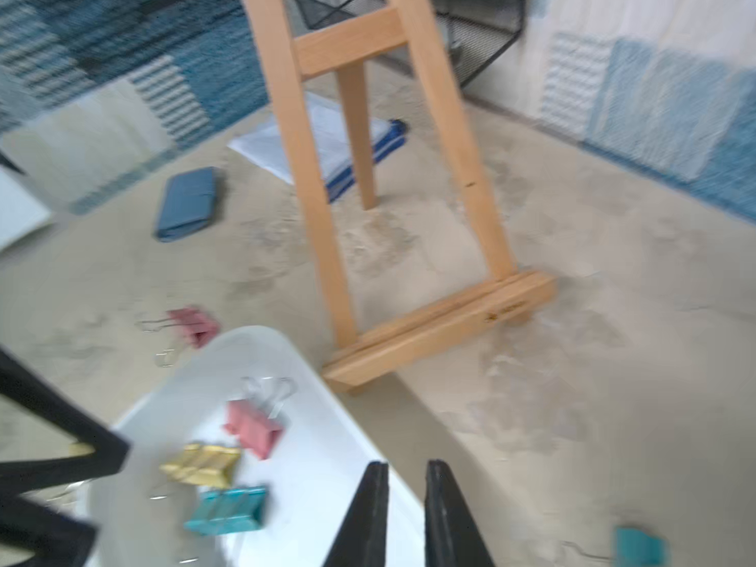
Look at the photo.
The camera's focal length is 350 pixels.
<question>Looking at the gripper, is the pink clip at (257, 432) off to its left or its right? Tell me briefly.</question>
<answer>Going by the photo, left.</answer>
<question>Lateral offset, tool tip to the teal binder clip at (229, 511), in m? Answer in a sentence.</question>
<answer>I'd say 0.133 m to the left.</answer>
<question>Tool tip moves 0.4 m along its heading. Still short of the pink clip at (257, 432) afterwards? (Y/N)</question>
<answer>N</answer>
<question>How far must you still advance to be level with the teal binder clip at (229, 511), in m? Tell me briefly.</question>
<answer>Roughly 0.096 m ahead of the tips.</answer>
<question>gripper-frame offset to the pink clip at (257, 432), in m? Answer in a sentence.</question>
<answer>Go 0.125 m to the left, 0.139 m down and 0.141 m forward.</answer>
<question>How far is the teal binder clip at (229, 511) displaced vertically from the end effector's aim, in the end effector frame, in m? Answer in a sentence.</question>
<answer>Move 0.166 m down.</answer>
